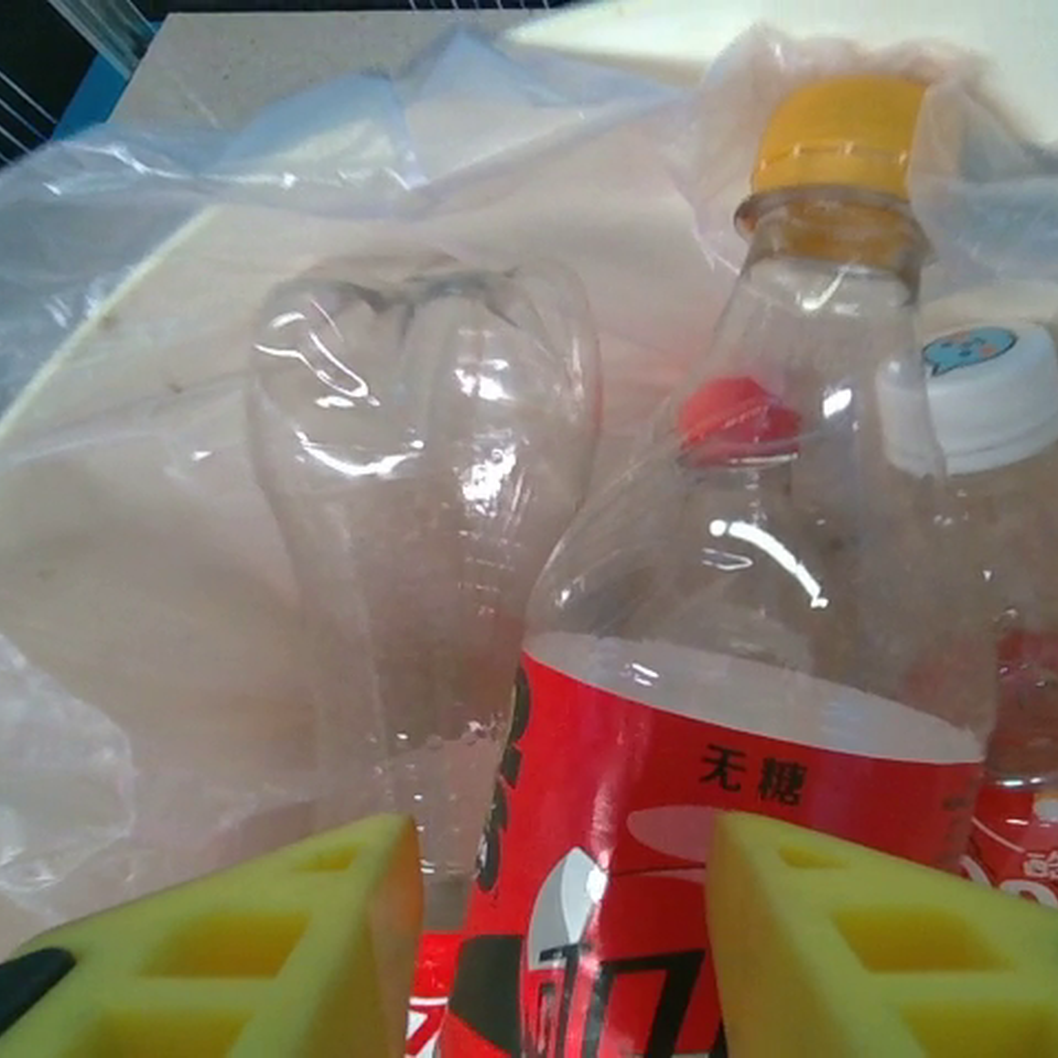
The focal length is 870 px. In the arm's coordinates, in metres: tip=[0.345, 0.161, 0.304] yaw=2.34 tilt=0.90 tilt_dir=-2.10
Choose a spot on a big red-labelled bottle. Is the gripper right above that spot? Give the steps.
Big red-labelled bottle: pixel (724, 750)
Where the gripper would land: (601, 862)
Offset right in the image ≈ 0.016 m
Offset up in the image ≈ 0.012 m
Image right, in the arm's axes = (cos(yaw), sin(yaw)) = (cos(2.34), sin(2.34)) = (-0.696, 0.718)
Image up, in the arm's axes = (-sin(yaw), cos(yaw)) = (-0.718, -0.696)
Move = offset right × image right + offset up × image up = 0.016 × (-0.696, 0.718) + 0.012 × (-0.718, -0.696) = (-0.020, 0.003) m
New position = tip + move = (0.345, 0.161) + (-0.020, 0.003) = (0.325, 0.164) m
Distance to move = √((-0.020)² + 0.003²) = 0.02022 m
Lined up (within 0.02 m)? 0.02022 ≥ 0.02, so no
